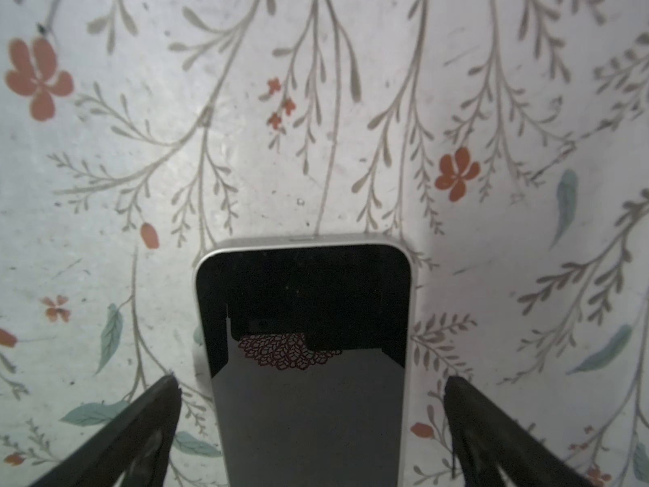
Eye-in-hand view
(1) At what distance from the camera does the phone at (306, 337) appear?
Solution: ~0.102 meters
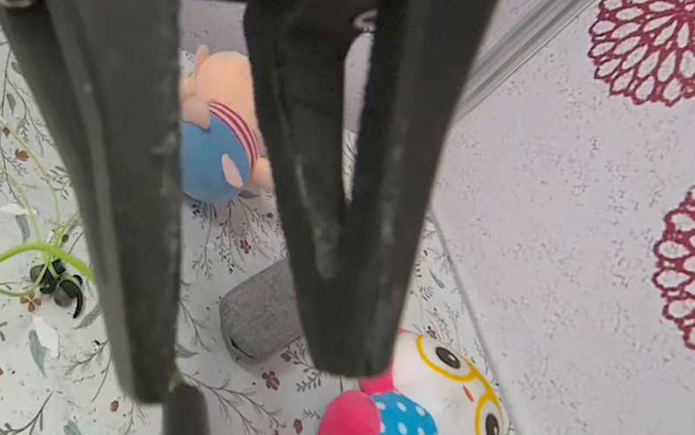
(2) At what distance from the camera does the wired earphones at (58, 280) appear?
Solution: ~0.389 meters
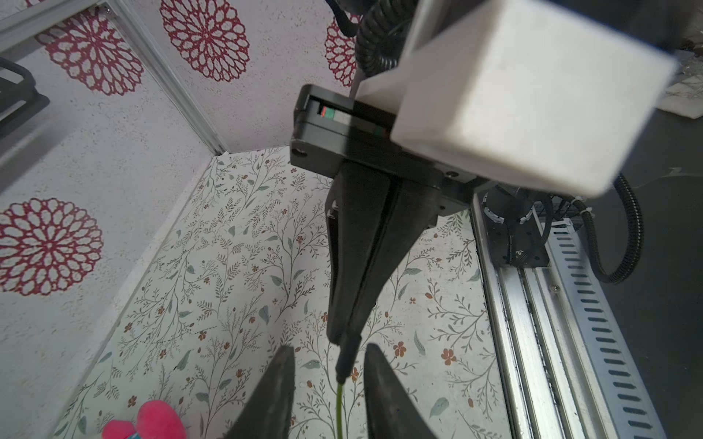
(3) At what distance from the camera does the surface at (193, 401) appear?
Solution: ~0.392 meters
